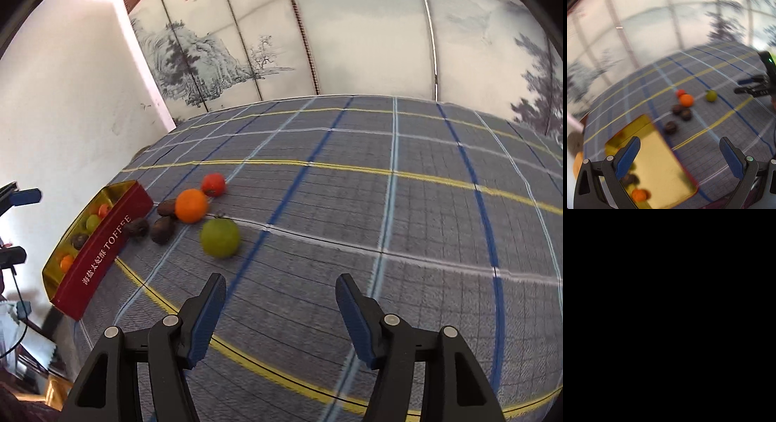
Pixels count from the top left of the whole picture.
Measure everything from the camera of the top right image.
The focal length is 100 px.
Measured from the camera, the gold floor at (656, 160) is 23.3 centimetres away.
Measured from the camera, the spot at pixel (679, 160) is 22.0 centimetres away.
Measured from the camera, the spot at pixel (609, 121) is 39.0 centimetres away.
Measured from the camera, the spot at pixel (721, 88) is 33.1 centimetres away.
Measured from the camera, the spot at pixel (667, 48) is 93.6 centimetres away.
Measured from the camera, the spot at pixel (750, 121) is 21.9 centimetres away.
